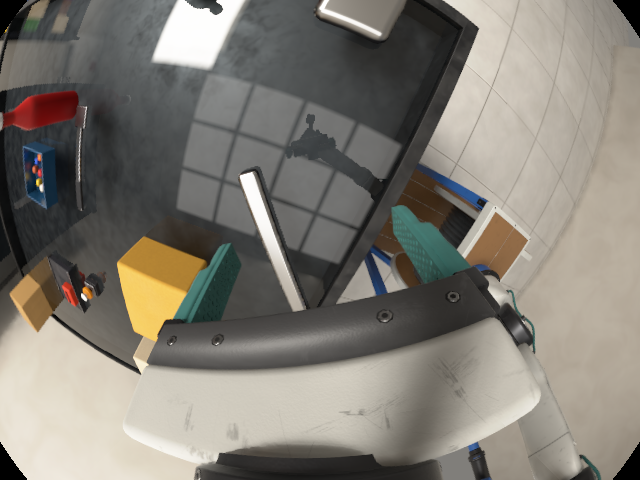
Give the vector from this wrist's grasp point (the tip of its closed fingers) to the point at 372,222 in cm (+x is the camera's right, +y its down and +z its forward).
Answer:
(10.0, -3.0, 24.8)

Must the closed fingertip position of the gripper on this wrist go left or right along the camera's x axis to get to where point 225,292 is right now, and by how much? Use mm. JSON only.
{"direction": "left", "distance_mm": 52}

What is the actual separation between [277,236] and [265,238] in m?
0.022

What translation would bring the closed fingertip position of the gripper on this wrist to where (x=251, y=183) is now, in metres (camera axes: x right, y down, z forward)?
(-0.103, -0.088, 0.192)

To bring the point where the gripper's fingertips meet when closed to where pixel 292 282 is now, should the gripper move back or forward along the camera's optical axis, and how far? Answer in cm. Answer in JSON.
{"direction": "forward", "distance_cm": 29.5}

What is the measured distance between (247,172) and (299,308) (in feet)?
0.999

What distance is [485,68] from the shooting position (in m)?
0.849

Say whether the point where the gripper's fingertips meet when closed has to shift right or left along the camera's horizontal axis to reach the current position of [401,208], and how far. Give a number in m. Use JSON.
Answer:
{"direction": "right", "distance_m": 0.057}

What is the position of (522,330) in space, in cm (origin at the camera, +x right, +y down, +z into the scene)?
(42.0, 18.8, 31.3)

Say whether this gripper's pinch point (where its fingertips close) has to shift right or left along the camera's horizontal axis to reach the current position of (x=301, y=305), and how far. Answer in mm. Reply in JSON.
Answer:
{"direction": "left", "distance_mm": 35}

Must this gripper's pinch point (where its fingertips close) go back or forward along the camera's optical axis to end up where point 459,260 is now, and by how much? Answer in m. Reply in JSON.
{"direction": "back", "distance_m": 0.068}

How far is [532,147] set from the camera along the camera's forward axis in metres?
1.081

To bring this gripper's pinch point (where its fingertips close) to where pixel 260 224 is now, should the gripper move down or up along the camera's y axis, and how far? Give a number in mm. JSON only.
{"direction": "up", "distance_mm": 25}

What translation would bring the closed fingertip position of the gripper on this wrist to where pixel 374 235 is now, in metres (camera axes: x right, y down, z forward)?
(0.107, -0.007, 0.262)

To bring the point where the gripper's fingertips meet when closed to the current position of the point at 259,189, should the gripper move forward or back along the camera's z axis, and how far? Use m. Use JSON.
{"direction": "forward", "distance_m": 0.199}

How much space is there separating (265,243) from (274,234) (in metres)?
0.025

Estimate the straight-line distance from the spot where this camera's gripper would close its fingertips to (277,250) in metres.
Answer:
0.266

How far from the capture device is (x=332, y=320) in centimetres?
6.0

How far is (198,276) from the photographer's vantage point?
4.75 inches

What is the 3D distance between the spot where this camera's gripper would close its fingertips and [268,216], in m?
0.240
